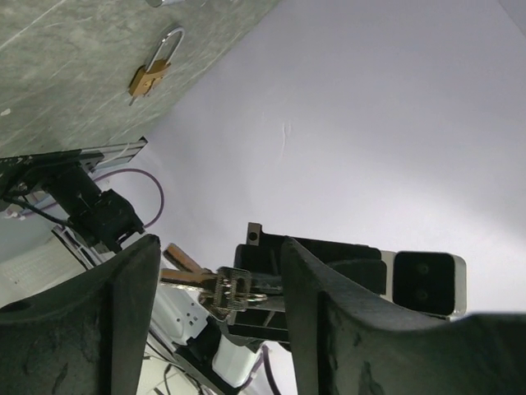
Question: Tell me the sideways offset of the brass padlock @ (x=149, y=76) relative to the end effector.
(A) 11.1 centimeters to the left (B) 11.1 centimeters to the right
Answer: A

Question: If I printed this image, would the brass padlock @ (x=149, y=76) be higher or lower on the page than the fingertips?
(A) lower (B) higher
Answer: B

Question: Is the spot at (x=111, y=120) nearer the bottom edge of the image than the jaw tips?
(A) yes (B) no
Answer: B

